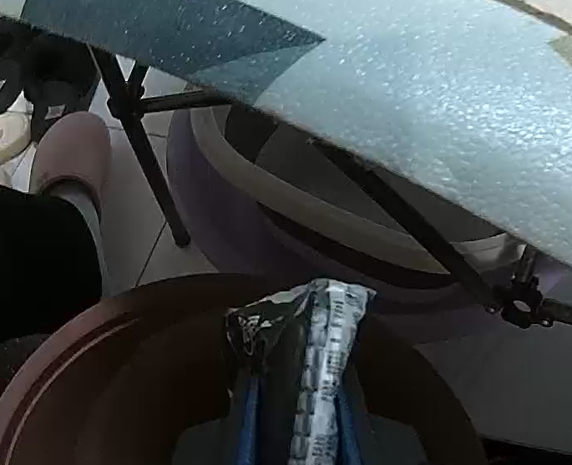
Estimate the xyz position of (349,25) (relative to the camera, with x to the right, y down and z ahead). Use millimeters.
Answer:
(16, -54, 126)

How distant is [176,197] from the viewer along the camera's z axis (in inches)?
19.67

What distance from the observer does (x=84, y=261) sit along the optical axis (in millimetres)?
519

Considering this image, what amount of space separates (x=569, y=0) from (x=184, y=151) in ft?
1.351

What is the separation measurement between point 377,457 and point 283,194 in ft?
1.182

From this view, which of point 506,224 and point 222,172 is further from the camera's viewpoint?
point 222,172

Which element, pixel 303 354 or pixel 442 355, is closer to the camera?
pixel 303 354

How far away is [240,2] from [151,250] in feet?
1.836

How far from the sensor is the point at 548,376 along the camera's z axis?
55.6cm

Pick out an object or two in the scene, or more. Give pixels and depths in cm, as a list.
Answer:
- round brown bin (26,417): 23.4 cm

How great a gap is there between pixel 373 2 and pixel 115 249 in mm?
598

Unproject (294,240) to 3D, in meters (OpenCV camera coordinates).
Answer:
(0.008, 0.008, 0.502)

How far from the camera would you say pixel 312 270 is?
0.505 m

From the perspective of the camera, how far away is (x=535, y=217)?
0.104 metres

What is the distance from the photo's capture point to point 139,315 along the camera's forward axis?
0.843 feet

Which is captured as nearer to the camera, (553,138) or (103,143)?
(553,138)

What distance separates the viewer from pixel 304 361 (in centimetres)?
10.2

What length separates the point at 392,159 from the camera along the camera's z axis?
0.114 metres
